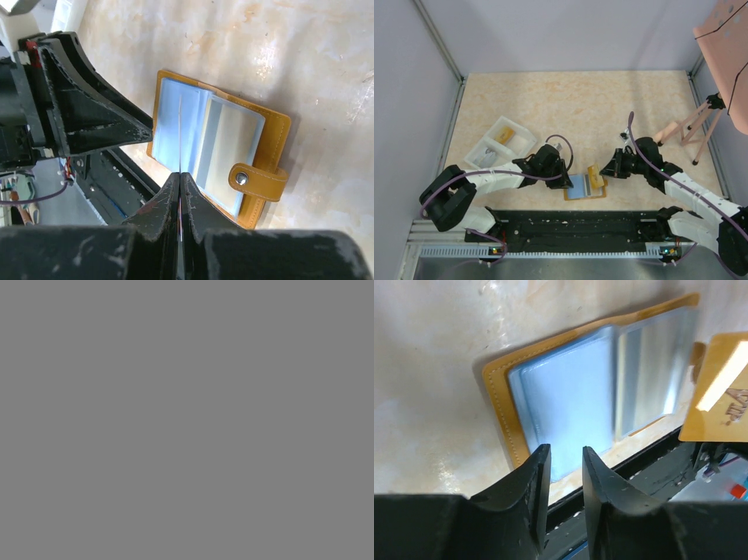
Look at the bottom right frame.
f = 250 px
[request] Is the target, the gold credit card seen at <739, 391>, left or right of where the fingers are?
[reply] right
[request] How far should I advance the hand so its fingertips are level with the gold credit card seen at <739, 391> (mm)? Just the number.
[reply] 20
